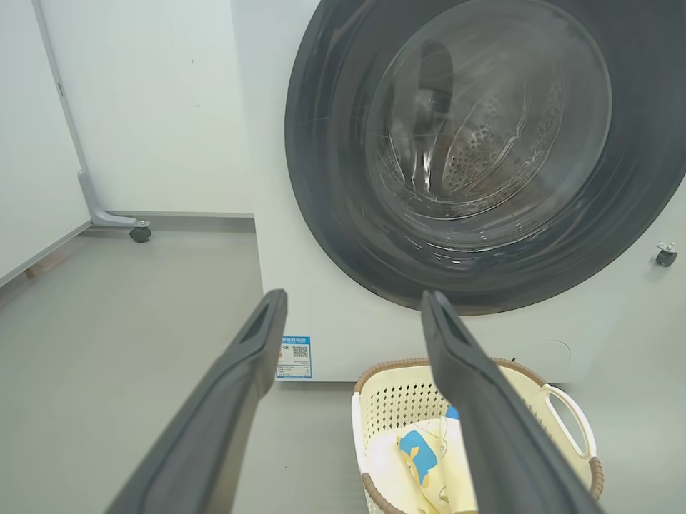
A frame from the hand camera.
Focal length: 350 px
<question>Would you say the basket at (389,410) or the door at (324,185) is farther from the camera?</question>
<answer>basket</answer>
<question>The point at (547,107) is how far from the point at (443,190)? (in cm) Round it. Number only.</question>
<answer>16</answer>
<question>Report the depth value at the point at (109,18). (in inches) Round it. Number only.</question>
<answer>35</answer>
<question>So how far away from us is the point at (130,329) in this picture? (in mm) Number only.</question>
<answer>801</answer>
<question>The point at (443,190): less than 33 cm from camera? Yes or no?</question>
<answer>No.</answer>
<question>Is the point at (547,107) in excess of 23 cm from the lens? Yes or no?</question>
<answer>Yes.</answer>
